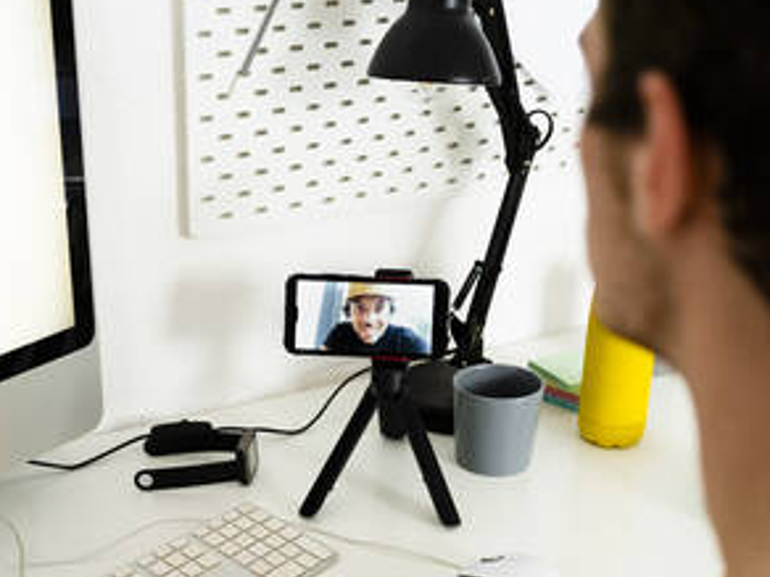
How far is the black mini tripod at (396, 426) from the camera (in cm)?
112.9
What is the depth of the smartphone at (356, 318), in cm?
114.6
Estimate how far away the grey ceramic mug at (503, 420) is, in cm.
118.1
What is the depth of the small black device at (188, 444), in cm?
117.7
